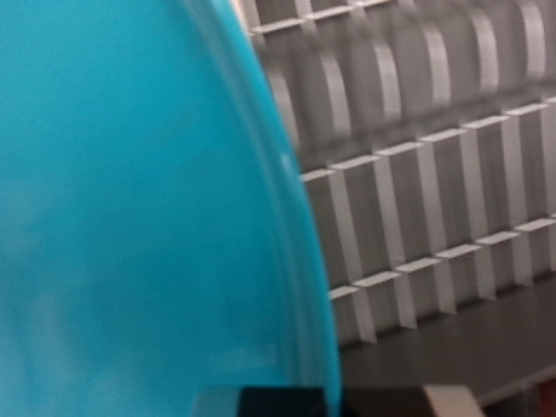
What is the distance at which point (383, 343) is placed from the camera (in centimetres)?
36.1

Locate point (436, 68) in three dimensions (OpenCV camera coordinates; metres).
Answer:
(0.095, -0.088, 0.340)

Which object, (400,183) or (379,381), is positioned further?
(400,183)

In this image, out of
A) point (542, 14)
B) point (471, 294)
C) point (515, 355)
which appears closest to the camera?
point (515, 355)

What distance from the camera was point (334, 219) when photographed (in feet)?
1.173

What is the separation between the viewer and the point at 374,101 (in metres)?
0.345

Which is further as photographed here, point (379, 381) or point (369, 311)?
point (369, 311)

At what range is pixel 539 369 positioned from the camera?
0.284 meters

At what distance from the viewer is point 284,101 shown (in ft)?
1.092

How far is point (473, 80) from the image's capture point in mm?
346

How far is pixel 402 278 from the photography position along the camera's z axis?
1.230 ft

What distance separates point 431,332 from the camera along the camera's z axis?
0.357 m

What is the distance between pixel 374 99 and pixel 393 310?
0.486ft

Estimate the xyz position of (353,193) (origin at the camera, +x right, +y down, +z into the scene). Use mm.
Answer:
(45, -9, 356)

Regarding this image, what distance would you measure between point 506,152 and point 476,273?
88 millimetres

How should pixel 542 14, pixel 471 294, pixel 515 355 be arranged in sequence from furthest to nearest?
1. pixel 471 294
2. pixel 542 14
3. pixel 515 355

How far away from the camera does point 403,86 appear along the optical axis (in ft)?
1.116

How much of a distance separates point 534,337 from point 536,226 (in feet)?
0.318

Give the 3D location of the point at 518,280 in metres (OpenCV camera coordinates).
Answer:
(0.168, 0.053, 0.387)

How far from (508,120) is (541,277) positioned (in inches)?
4.69

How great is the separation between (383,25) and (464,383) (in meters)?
0.215

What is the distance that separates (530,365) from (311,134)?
183 millimetres

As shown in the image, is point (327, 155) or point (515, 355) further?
point (327, 155)
